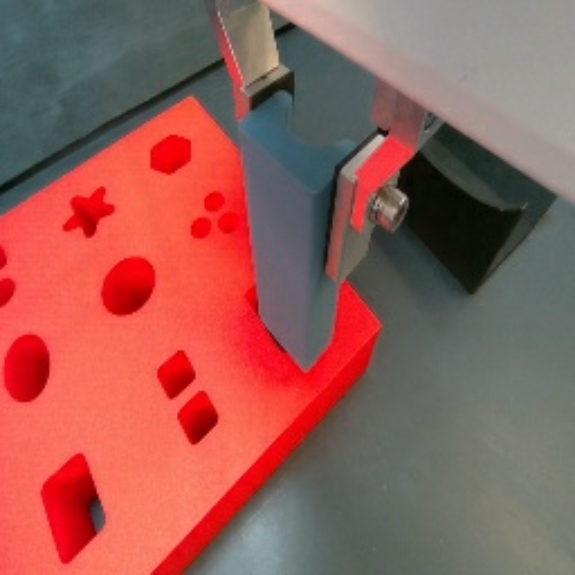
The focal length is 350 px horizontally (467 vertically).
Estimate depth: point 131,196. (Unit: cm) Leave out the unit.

26.6

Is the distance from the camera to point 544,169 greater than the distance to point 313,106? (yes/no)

No.

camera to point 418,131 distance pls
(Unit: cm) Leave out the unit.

9.3

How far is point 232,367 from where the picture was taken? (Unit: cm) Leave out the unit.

20.8

